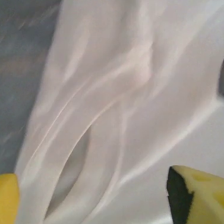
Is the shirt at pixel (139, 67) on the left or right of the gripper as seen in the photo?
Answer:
Easy: right.
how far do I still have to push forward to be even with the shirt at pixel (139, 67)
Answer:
Around 3.6 in to go.
